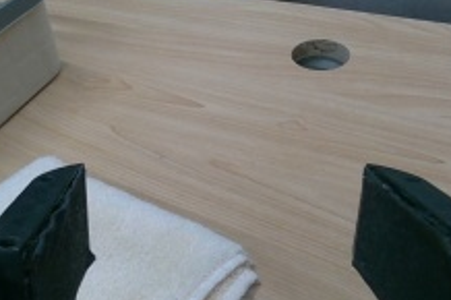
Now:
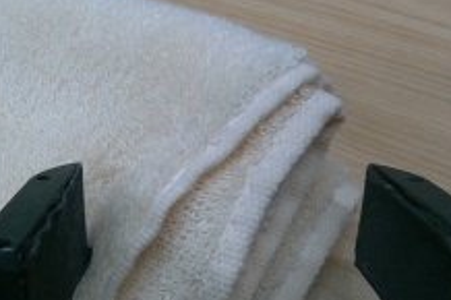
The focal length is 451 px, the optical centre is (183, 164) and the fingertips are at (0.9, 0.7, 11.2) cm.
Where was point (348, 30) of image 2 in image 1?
[277, 213]
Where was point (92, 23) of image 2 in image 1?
[127, 224]
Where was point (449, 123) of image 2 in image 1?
[333, 278]
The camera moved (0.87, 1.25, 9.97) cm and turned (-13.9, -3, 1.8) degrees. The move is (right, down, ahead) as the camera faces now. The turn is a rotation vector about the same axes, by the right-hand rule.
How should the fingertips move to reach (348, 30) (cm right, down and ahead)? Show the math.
In image 1: (277, 213)
Lens distortion: small
Corrected for the turn = (277, 213) rotated by (13.9, 3, -1.8) degrees = (302, 100)
Parallax in y = 100 − 30 = 70 px
Pixels from centre = 100 − 164 = -64 px
Depth = (focal length × move down − pixels from centre × move ahead) ÷ parallax = (451 × 1.25 − (-64) × 9.97) ÷ 70 = (563.75 − (-638.08)) ÷ 70 = 1201.83 ÷ 70 = 17.2 cm
Right of the camera = (x − centre x) × depth ÷ focal length = (348 − 183) × 17.2 ÷ 451 = 6.3 cm
Down from the camera = (y − centre y) × depth ÷ focal length = (30 − 164) × 17.2 ÷ 451 = -5.1 cm
From the fingertips = (right, down, depth) − fingertips = (6.3, -5.1, 17.2) − (0.9, 0.7, 11.2) = (5.4, -5.8, 6.0) cm
Would closing now pinch that exact spot? no
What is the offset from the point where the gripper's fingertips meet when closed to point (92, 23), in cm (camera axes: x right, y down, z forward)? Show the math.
In image 1: (127, 224)
Lens distortion: small
Corrected for the turn = (127, 224) rotated by (13.9, 3, -1.8) degrees = (151, 115)
Parallax in y = 115 − 23 = 92 px
Pixels from centre = 115 − 164 = -49 px
Depth = (focal length × move down − pixels from centre × move ahead) ÷ parallax = (451 × 1.25 − (-49) × 9.97) ÷ 92 = (563.75 − (-488.53)) ÷ 92 = 1052.28 ÷ 92 = 11.4 cm
Right of the camera = (x − centre x) × depth ÷ focal length = (92 − 183) × 11.4 ÷ 451 = -2.3 cm
Down from the camera = (y − centre y) × depth ÷ focal length = (23 − 164) × 11.4 ÷ 451 = -3.6 cm
From the fingertips = (right, down, depth) − fingertips = (-2.3, -3.6, 11.4) − (0.9, 0.7, 11.2) = (-3.2, -4.3, 0.2) cm
Would closing now pinch that exact spot? no
